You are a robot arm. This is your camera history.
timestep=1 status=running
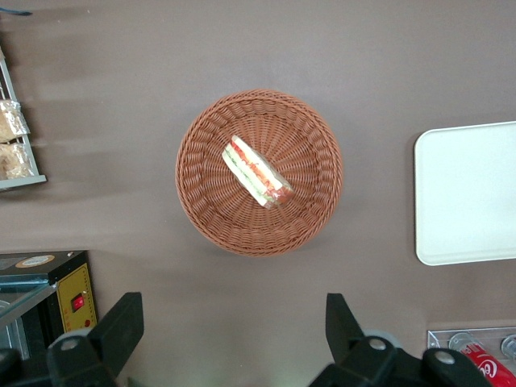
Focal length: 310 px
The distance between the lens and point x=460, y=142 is 0.579 metres.
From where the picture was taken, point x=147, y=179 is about 0.609 metres away.
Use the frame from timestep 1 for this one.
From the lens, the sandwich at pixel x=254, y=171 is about 0.499 metres away.
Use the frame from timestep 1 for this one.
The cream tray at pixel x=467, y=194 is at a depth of 0.595 metres.
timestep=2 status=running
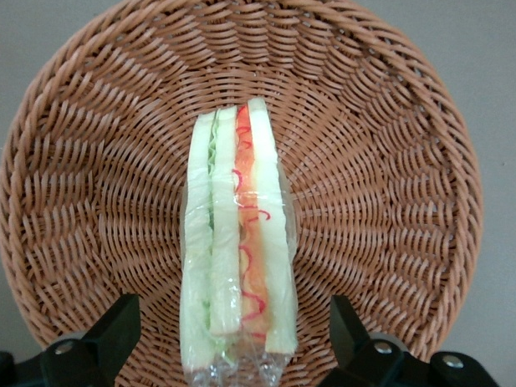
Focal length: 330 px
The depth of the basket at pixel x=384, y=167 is 0.231 metres.
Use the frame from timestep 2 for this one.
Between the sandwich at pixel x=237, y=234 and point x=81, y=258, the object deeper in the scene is point x=81, y=258.
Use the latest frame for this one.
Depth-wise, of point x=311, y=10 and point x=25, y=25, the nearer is point x=311, y=10.
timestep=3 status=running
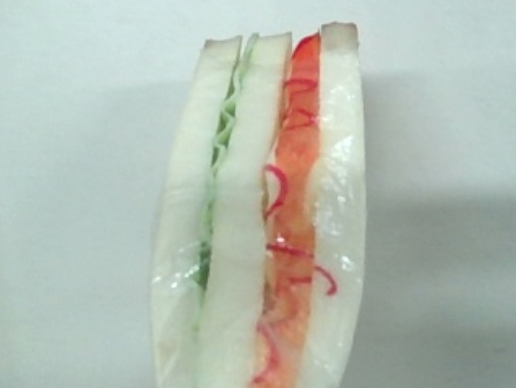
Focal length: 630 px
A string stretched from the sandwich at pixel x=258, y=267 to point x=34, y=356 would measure 0.188 metres.
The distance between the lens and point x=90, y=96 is 0.266 metres.
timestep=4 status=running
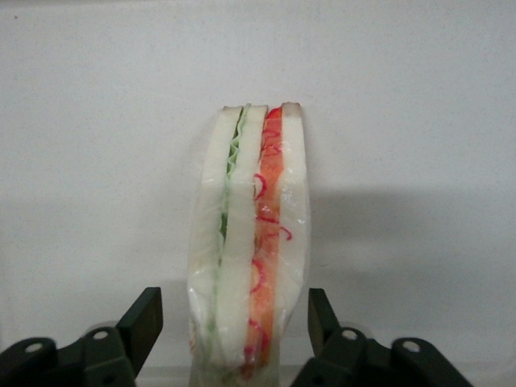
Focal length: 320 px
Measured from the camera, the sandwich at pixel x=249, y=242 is 0.129 metres away.
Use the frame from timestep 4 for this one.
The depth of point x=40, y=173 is 0.201 metres.
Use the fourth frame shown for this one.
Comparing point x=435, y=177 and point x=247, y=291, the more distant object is point x=435, y=177.
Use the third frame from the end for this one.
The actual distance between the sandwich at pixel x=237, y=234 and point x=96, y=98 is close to 0.136 metres.
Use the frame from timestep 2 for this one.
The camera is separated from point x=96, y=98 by 0.205 metres.
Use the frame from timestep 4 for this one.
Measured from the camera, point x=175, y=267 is 0.208 metres away.
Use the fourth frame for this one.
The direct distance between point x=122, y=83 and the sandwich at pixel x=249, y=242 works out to 0.132 metres.
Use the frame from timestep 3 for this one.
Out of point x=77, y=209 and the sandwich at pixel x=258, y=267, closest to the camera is the sandwich at pixel x=258, y=267.
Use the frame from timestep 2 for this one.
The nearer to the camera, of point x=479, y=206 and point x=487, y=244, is point x=479, y=206.
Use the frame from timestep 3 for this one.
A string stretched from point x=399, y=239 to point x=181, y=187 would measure 0.131 metres.
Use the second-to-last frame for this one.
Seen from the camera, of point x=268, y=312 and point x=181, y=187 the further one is point x=181, y=187.
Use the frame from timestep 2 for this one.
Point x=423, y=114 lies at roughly 0.188 metres from the camera.
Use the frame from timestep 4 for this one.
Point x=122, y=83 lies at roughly 0.190 metres from the camera.
